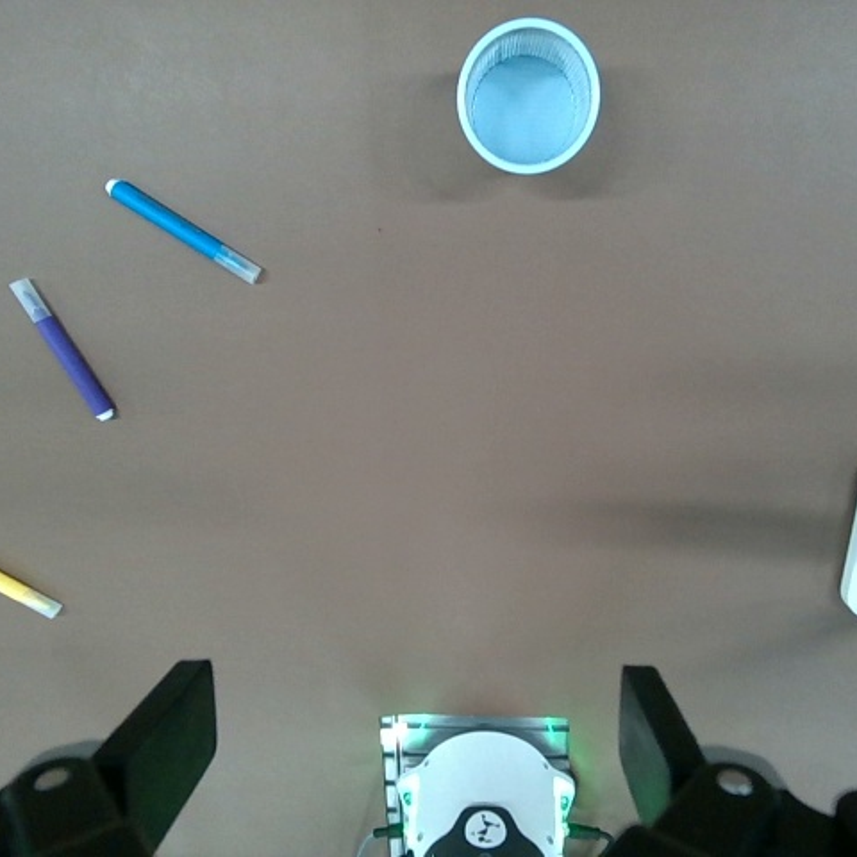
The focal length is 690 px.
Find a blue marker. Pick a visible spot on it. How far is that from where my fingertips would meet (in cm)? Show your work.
Where the fingertips would meet: pixel (425, 682), depth ≈ 16.4 cm
Blue marker: pixel (118, 188), depth ≈ 53.8 cm
Ahead = object depth - fingertip depth = 53.8 - 16.4 = 37.4 cm
Right of the fingertips ≈ -26.5 cm
Down from the fingertips ≈ -25.1 cm
Straight-line distance = sqrt(ahead^2 + right^2 + down^2) = sqrt(37.4^2 + (-26.5)^2 + (-25.1)^2) = 52.3 cm
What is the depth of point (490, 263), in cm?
56.0
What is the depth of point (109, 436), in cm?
61.7
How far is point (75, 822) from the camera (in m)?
0.097
